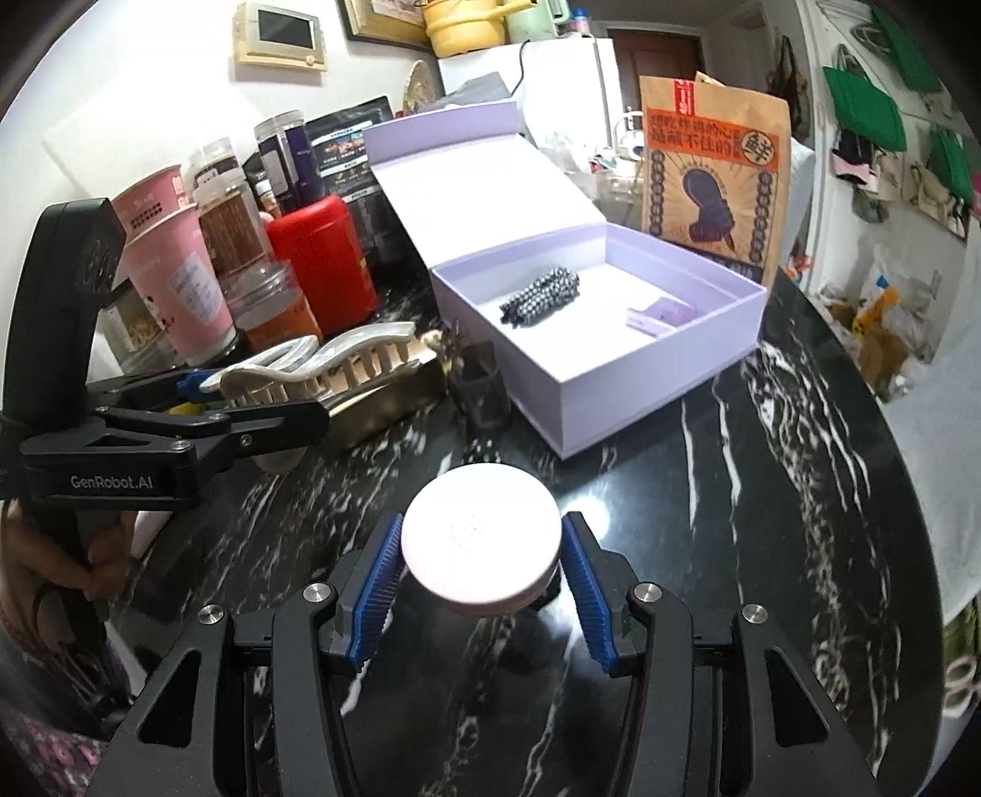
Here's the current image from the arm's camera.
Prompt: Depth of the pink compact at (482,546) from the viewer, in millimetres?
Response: roughly 105 millimetres

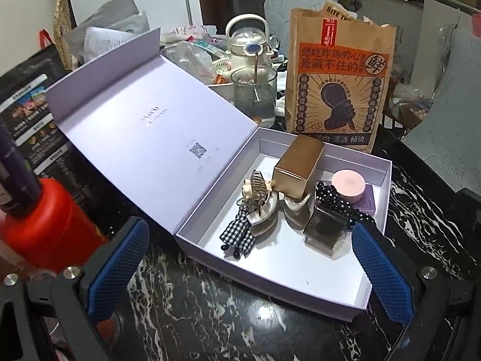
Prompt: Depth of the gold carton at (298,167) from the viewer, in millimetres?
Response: roughly 304 millimetres

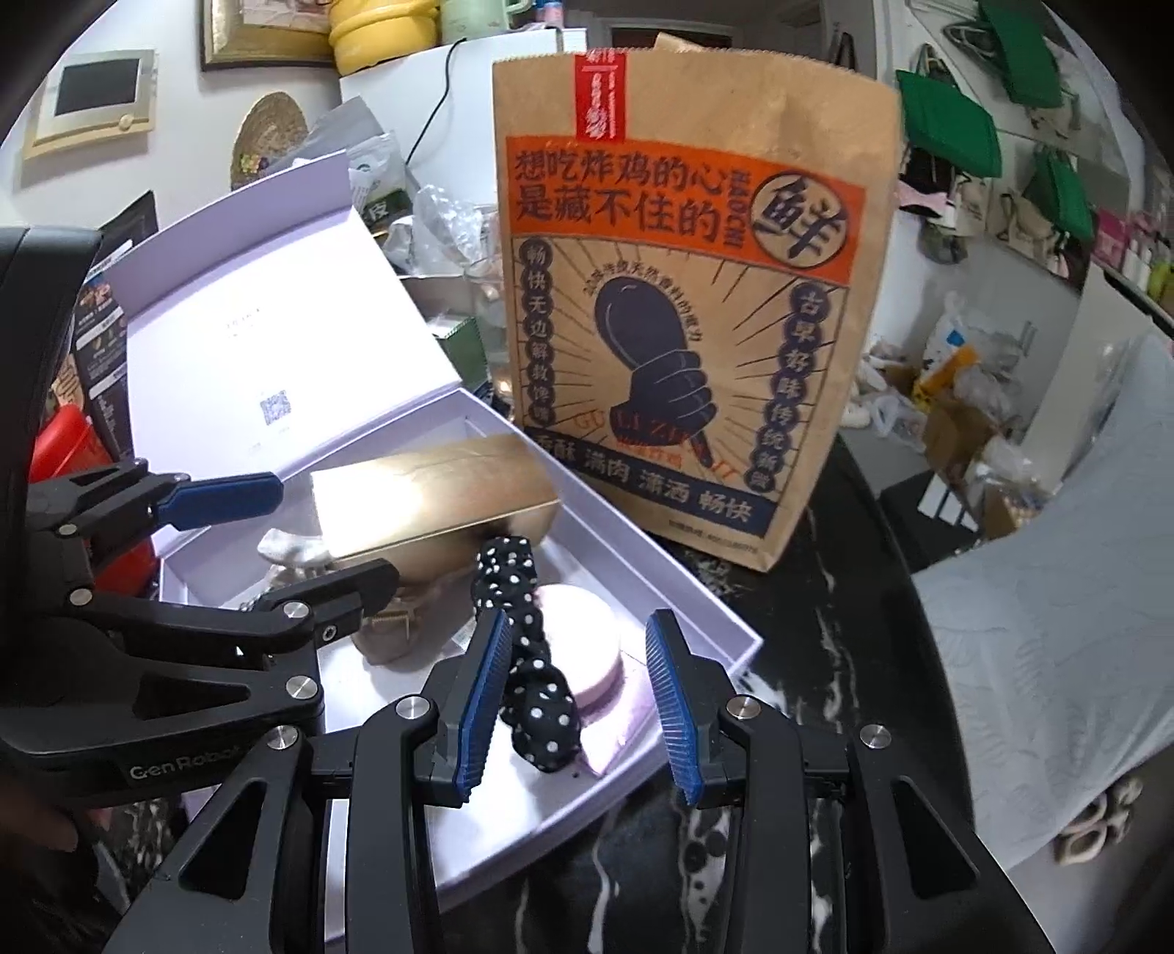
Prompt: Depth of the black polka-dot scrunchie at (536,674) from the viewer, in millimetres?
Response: roughly 135 millimetres

